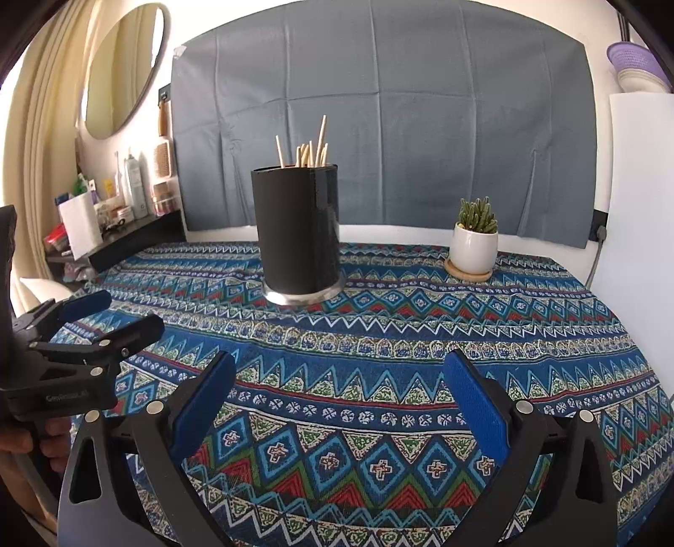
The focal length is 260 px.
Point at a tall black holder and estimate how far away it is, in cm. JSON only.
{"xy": [295, 200], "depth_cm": 26.7}
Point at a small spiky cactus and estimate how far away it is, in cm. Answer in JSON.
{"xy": [476, 215], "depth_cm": 33.3}
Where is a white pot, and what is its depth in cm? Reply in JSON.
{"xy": [474, 251], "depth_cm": 33.7}
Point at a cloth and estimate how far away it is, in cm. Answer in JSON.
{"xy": [340, 431], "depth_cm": 16.3}
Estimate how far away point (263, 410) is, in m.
0.180
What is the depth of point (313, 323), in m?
0.274
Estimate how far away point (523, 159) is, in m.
0.423
